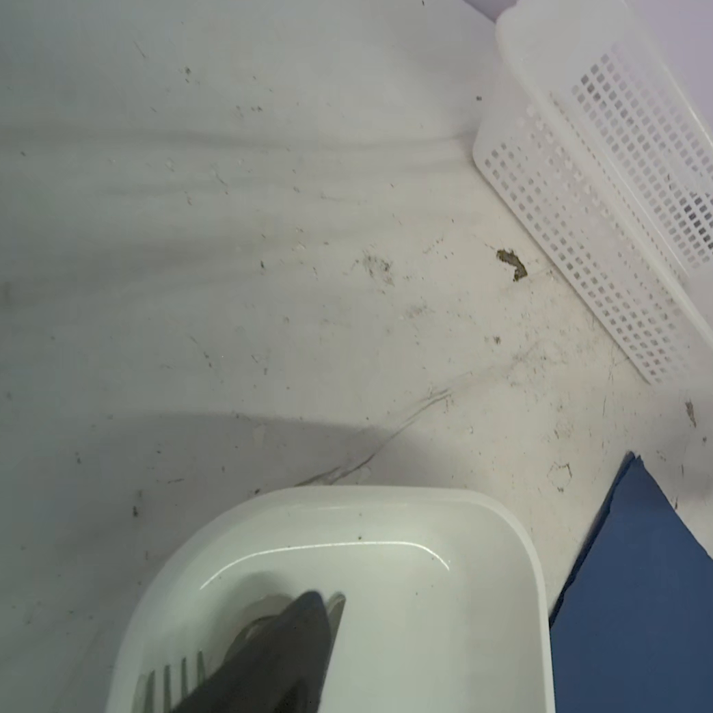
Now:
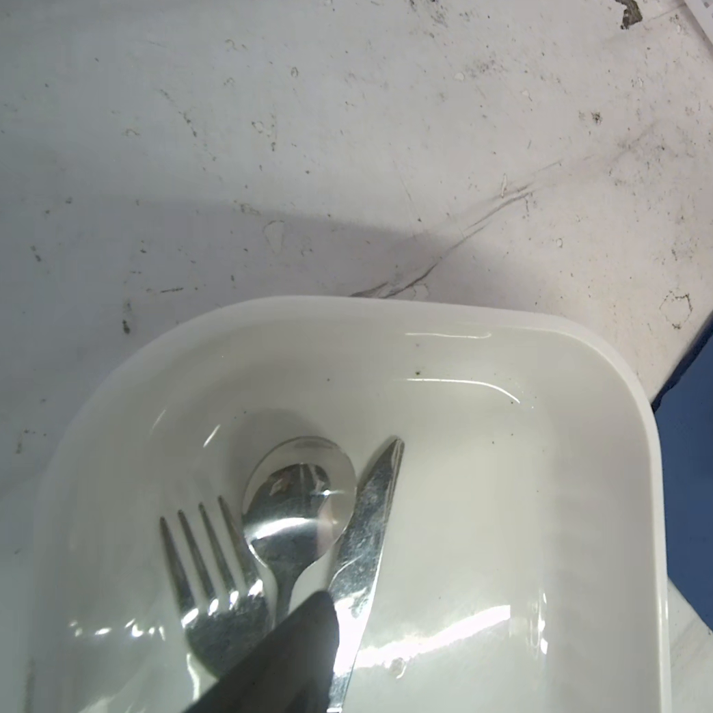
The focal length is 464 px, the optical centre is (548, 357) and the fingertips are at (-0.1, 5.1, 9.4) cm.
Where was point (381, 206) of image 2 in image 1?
[339, 410]
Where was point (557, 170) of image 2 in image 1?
[469, 377]
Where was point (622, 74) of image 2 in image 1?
[514, 310]
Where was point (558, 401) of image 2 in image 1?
[469, 556]
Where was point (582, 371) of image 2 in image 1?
[487, 530]
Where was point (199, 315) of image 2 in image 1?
[220, 513]
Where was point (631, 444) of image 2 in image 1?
[526, 587]
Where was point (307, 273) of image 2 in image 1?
[280, 462]
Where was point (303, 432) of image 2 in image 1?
[269, 592]
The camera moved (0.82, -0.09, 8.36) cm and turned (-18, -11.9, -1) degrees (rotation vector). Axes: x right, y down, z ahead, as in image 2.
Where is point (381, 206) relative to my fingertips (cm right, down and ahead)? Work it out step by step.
Match in image 1: (339, 410)
Lens distortion: small
With the camera's turn undone = (339, 410) rotated by (18, 11.9, 1) degrees = (445, 261)
Shift in x = 445 - 381 = 64 px
Pixels from centre = 445 - 548 = -103 px
Depth = (focal length * move right - pixels from centre * move ahead) / shift = (464 * 0.82 - (-103) * 8.36) / 64 = (380.48 - (-861.08)) / 64 = 1241.56 / 64 = 19.4 cm
Right of the camera: about -7.0 cm
Down from the camera: about -5.9 cm
Offset = (right, down, depth) - fingertips = (-7.0, -5.9, 19.4) - (-0.1, 5.1, 9.4) = (-6.9, -11.0, 10.0) cm
Between the fingers? no
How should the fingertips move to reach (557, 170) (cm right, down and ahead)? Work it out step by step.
Match in image 1: (469, 377)
Lens distortion: small, but non-square pixels can throw off triangulation
Depth: about 23.6 cm
Right of the camera: about 0.5 cm
Down from the camera: about -8.9 cm
Offset = (right, down, depth) - fingertips = (0.5, -8.9, 23.6) - (-0.1, 5.1, 9.4) = (0.6, -14.0, 14.2) cm
Between the fingers? no
